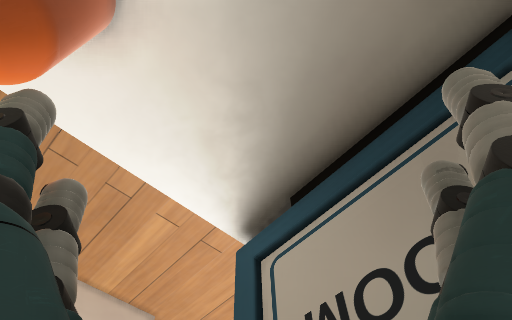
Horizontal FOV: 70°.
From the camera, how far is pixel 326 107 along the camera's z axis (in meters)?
0.376

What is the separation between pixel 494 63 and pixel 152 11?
29.5cm

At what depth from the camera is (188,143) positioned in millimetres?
396

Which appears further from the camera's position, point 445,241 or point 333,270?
point 333,270

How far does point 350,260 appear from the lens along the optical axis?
310 millimetres

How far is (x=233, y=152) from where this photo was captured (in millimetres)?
403

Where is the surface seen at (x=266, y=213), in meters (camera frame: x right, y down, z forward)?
(0.013, 0.066, 0.452)

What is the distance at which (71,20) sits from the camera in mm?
234

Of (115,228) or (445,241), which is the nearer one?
(445,241)

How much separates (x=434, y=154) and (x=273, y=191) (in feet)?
0.607

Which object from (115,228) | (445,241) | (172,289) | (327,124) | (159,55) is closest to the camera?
(445,241)

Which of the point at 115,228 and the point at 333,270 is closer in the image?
the point at 333,270

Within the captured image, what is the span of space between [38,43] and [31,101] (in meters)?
0.113

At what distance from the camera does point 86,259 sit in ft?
6.036

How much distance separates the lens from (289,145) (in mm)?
400

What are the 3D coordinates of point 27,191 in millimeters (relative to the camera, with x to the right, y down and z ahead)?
(-54, 7, 86)

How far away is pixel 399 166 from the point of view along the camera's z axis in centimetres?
33.0

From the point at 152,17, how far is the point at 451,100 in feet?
0.921

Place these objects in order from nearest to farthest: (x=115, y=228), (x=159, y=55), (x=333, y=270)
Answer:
(x=333, y=270) < (x=159, y=55) < (x=115, y=228)

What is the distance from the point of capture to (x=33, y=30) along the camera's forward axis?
0.200 meters

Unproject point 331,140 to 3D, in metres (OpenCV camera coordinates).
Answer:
(0.082, -0.021, 0.397)

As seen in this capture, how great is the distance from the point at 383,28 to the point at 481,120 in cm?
27.1

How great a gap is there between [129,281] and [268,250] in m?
1.755
